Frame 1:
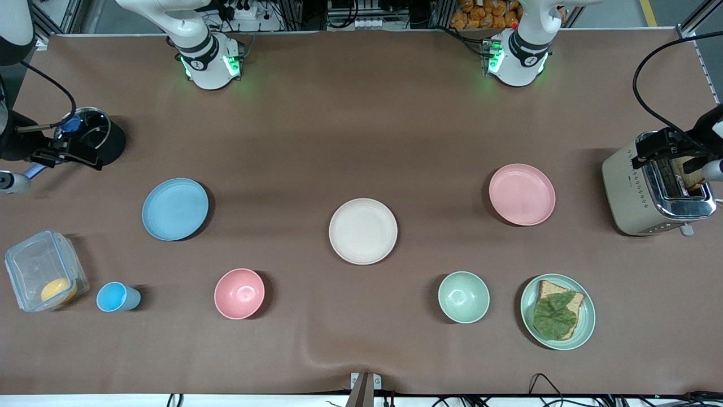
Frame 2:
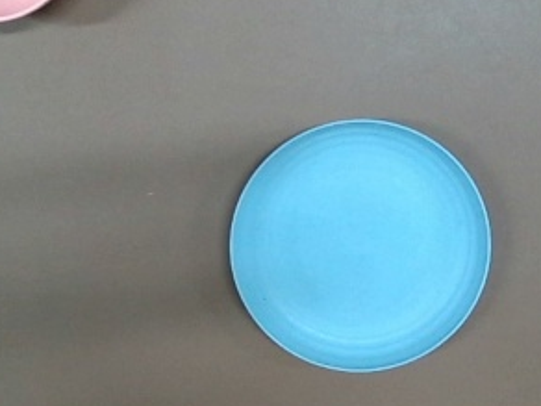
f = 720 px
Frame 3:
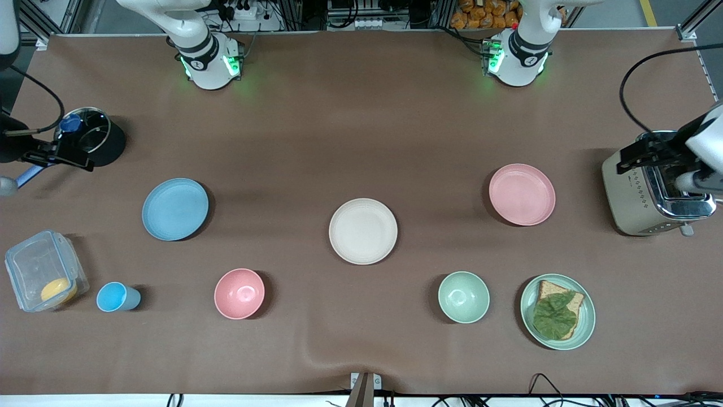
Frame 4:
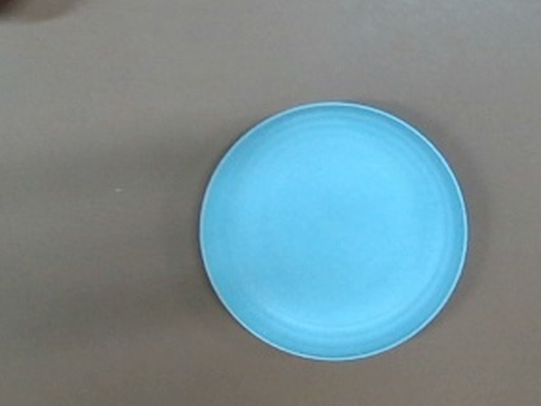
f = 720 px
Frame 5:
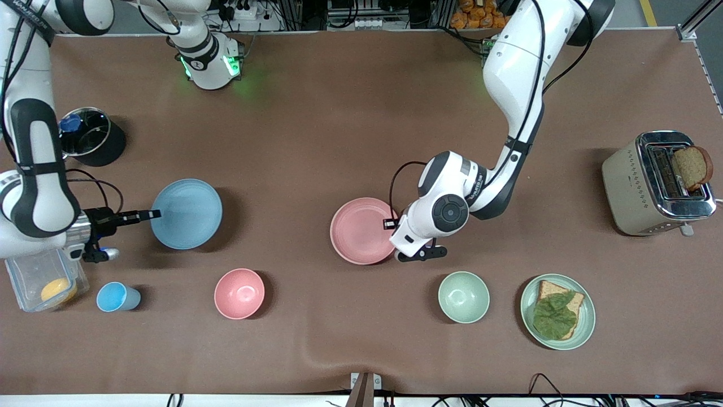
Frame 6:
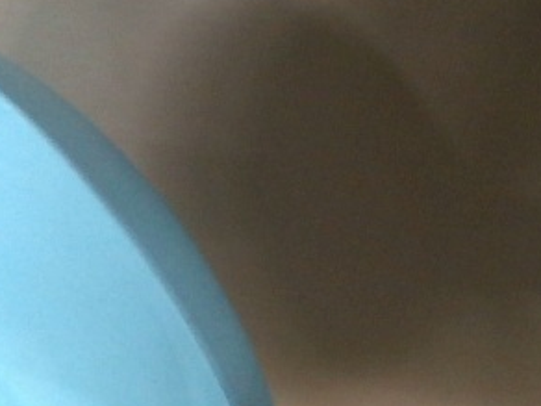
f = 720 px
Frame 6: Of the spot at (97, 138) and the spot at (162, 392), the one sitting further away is the spot at (162, 392).
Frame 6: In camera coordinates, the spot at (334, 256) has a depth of 24 cm.
